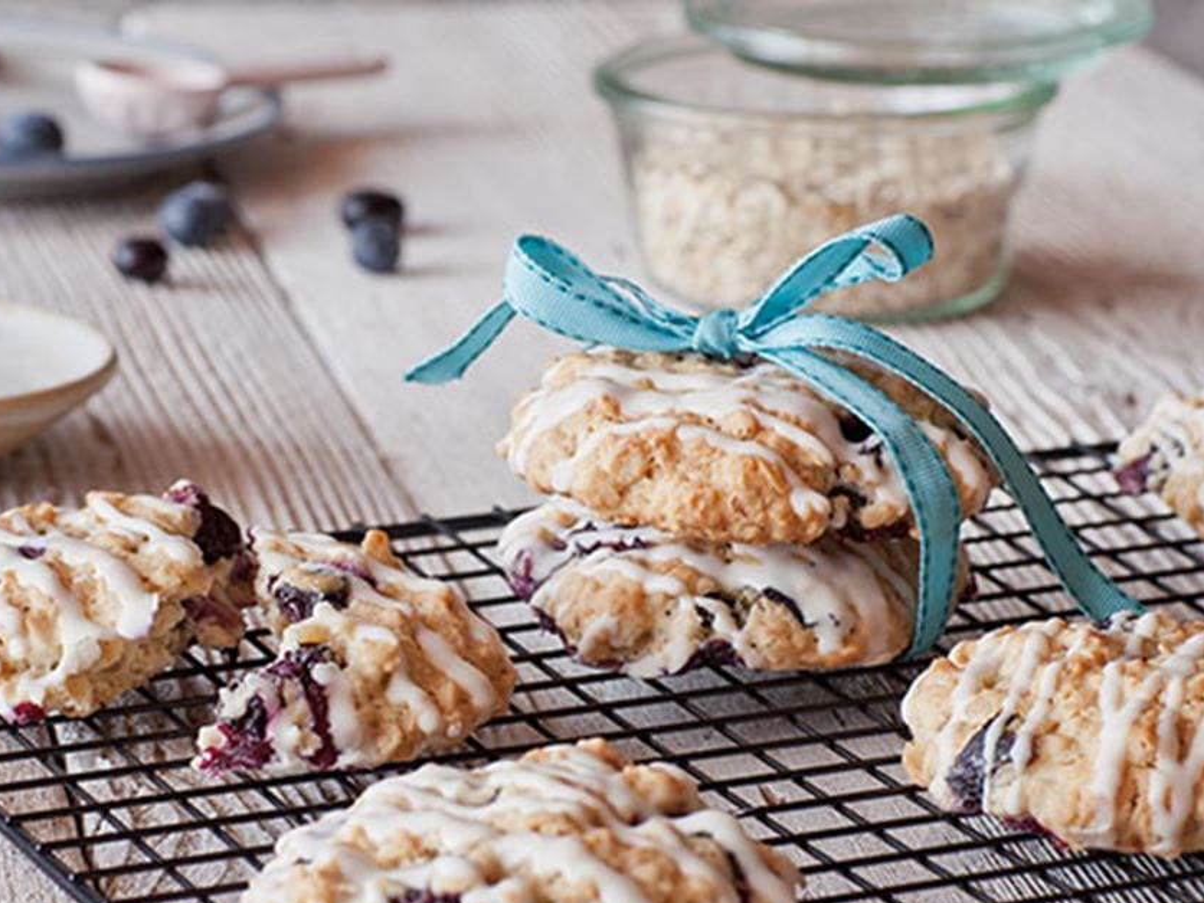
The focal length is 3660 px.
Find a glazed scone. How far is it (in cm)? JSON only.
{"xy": [532, 896], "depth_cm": 52.3}
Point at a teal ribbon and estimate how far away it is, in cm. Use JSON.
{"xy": [798, 355], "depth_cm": 63.5}
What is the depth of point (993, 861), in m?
0.584
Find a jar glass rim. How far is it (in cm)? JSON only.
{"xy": [683, 46], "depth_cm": 91.8}
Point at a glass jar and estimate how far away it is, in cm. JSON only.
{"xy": [812, 173], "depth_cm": 83.2}
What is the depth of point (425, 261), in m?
0.894
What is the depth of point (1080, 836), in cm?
57.2
